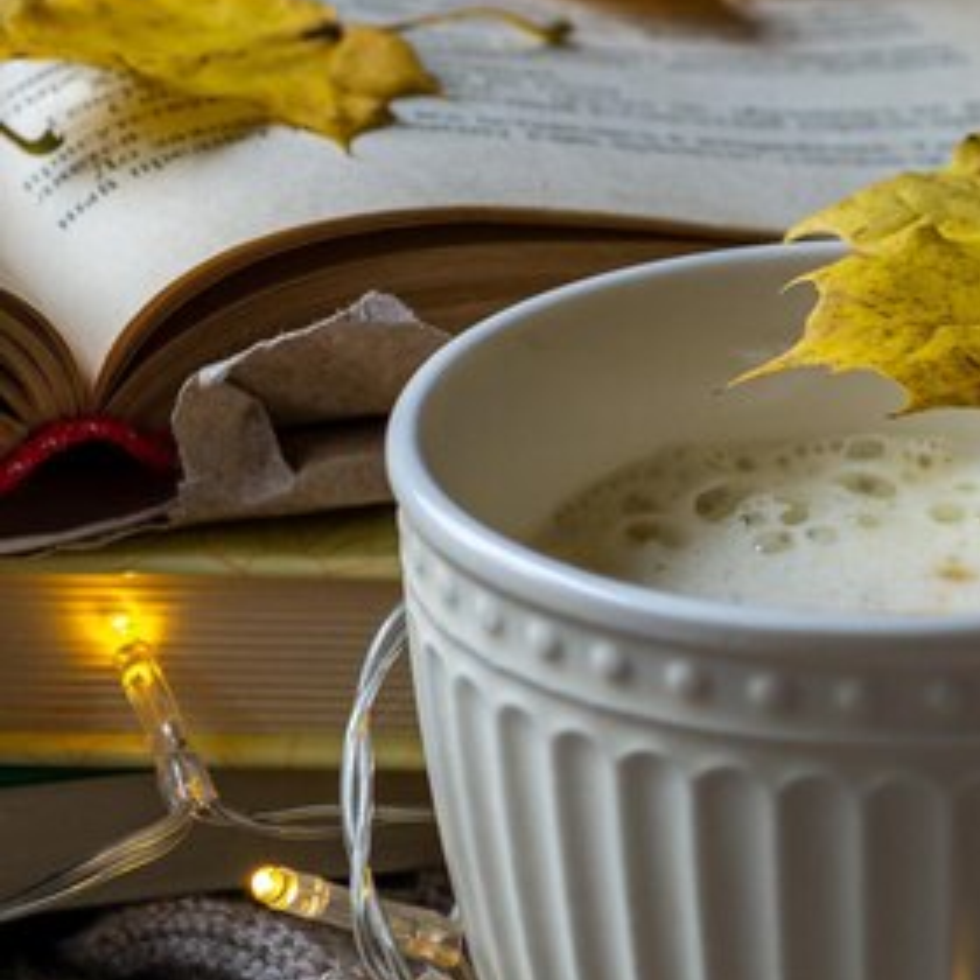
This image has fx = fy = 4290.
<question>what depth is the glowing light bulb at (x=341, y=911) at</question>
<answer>43.4 cm.</answer>
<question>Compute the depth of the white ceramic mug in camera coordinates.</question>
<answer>36.1 cm.</answer>
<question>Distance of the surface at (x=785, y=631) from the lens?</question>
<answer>35.3 cm.</answer>
